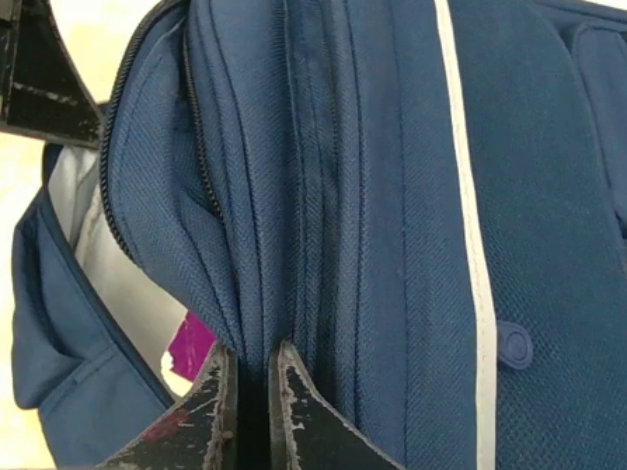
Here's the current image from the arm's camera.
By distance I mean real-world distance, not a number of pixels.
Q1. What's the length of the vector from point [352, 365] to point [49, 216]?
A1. ~238 mm

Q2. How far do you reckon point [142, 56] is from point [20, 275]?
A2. ~199 mm

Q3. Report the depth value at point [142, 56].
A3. ~152 mm

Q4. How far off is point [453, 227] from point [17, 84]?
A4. ~243 mm

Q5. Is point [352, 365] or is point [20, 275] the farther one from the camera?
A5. Point [20, 275]

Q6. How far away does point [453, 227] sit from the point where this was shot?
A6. ~163 mm

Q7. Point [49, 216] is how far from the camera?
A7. ~317 mm

